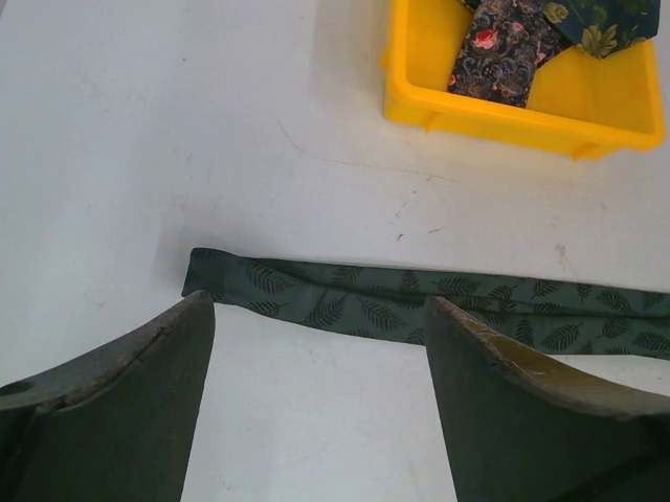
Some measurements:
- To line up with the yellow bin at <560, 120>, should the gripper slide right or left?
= right
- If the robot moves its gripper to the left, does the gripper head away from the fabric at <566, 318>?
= Yes.
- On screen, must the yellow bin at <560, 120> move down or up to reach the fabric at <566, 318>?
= down
